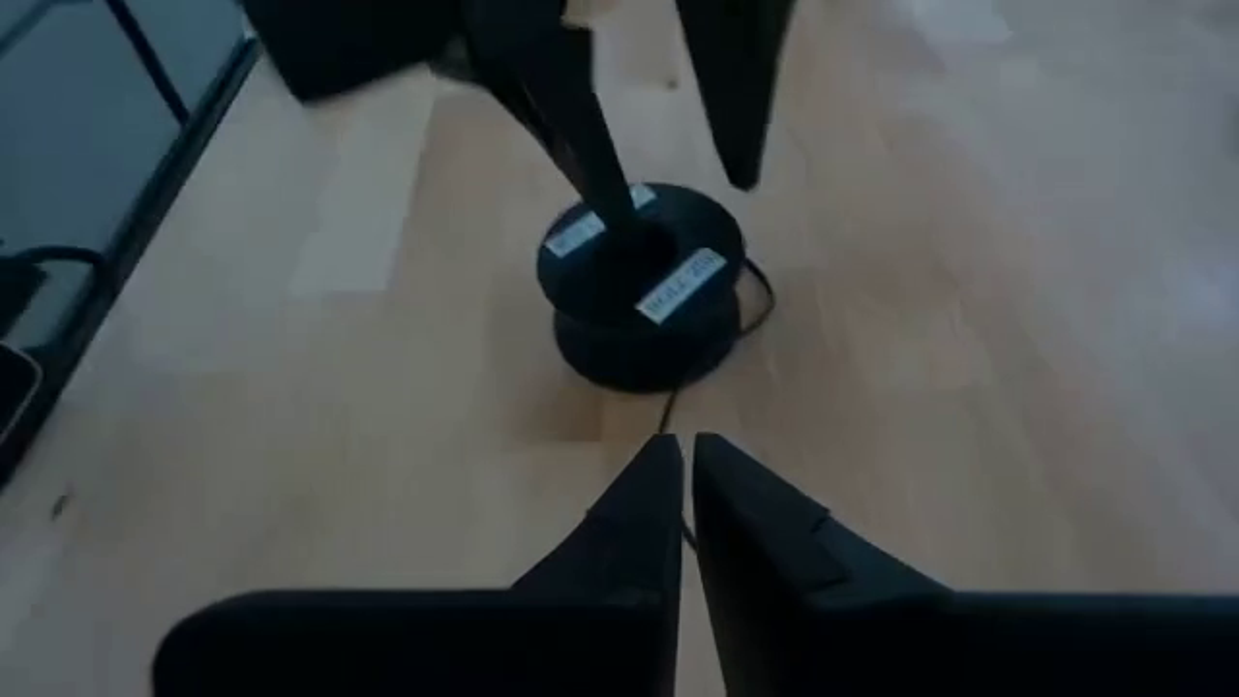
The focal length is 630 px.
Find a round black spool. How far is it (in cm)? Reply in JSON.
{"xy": [634, 355], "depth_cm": 20.3}
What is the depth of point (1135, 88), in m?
0.29
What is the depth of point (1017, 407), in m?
0.20
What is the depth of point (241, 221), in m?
0.29
